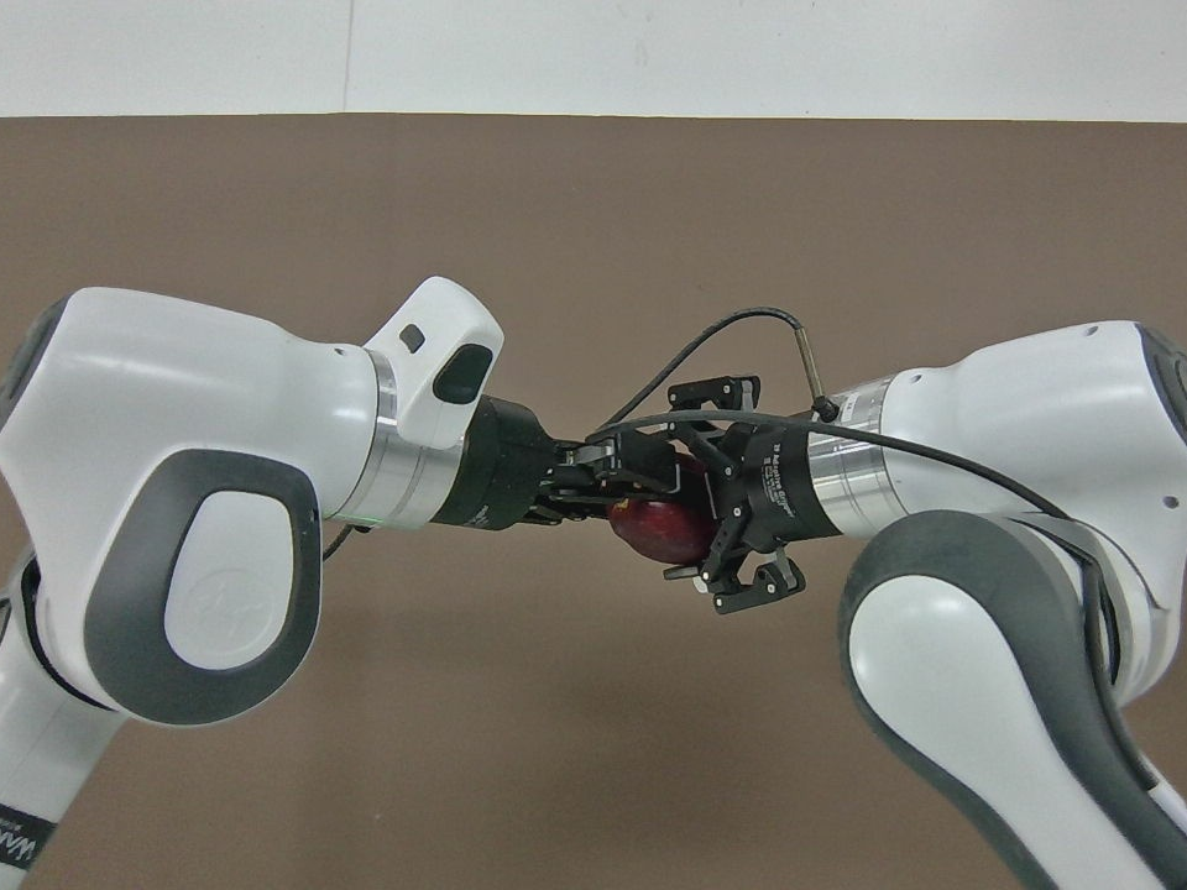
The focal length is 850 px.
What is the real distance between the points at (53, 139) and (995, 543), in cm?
109.3
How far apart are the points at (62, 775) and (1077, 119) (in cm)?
103.4
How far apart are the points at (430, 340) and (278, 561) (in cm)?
12.6
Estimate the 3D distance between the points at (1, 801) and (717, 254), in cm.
72.3
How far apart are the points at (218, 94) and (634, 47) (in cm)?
46.3
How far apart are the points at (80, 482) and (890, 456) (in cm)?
34.7
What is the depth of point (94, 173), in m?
0.93
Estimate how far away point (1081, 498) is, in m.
0.37
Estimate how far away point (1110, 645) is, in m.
0.33
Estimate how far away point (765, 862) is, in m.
0.82
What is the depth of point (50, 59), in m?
0.94
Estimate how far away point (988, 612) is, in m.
0.30
